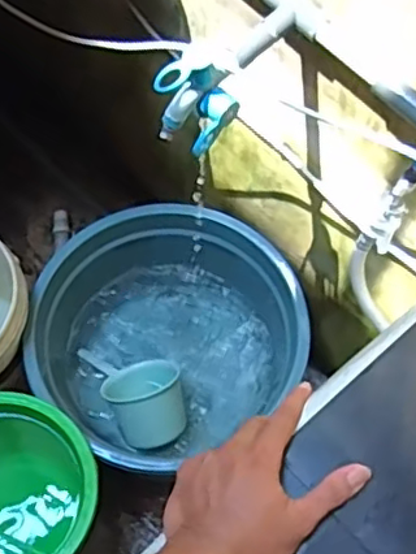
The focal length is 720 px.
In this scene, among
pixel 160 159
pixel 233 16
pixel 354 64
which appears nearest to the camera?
pixel 354 64

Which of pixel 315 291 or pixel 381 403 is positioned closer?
pixel 381 403

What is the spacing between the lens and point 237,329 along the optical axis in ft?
4.646

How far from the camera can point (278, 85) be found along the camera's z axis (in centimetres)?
102.9

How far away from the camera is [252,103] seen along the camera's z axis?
42.41 inches

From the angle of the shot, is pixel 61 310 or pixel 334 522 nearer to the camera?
pixel 334 522

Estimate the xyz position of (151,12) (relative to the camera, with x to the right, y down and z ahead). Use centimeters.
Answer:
(-8.8, -40.3, 114.3)

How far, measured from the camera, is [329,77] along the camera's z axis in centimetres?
92.3

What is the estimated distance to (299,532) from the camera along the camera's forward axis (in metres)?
0.517

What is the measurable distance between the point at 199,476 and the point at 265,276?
2.686 ft

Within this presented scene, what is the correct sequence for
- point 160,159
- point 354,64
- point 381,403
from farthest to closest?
point 160,159
point 354,64
point 381,403

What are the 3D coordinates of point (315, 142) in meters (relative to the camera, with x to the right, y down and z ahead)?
(0.149, -0.186, 1.043)

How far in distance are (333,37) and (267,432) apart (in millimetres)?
515

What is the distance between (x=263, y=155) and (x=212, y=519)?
0.771 metres

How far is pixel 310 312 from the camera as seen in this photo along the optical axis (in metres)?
1.294

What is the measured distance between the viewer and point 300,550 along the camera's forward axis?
0.531 meters

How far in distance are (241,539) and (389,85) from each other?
0.537 metres

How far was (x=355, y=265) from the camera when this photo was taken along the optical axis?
34.47 inches

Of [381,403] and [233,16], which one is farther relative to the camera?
[233,16]

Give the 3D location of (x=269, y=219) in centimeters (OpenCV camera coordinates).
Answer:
(10.5, -9.8, 127.1)

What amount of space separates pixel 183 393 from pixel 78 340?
252 millimetres

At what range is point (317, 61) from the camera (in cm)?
92.0

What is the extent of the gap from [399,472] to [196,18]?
76.3 centimetres
